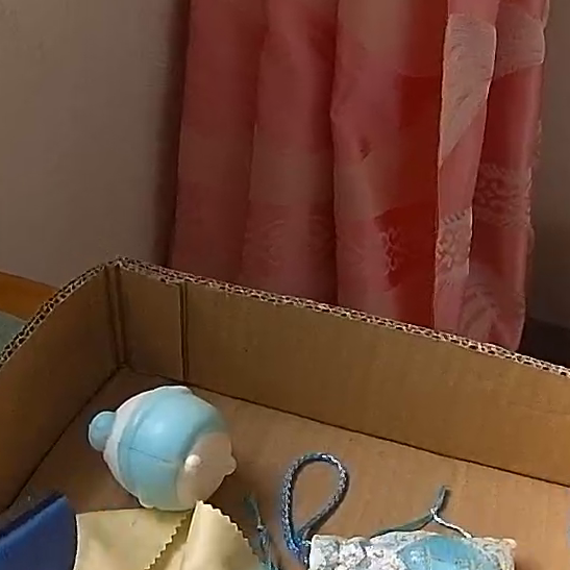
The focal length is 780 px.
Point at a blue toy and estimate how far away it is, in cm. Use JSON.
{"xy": [167, 448], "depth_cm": 27.0}
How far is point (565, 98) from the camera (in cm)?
101.9
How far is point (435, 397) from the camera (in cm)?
32.2
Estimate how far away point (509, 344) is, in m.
1.004
